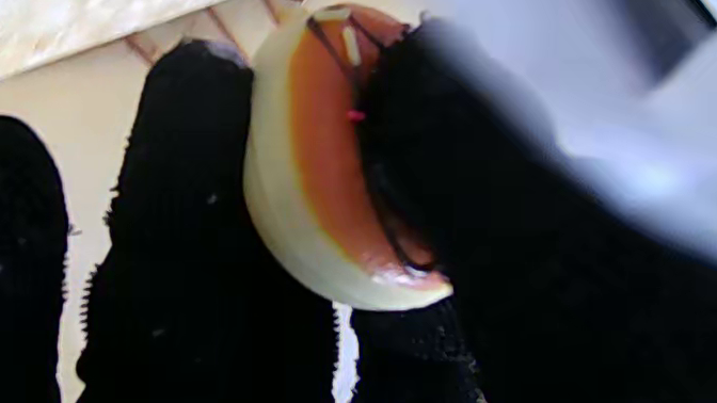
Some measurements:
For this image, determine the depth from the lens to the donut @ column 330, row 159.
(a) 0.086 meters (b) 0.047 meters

a

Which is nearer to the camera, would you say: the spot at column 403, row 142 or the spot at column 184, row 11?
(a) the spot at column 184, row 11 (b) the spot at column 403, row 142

b

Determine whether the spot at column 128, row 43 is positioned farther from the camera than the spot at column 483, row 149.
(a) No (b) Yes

b

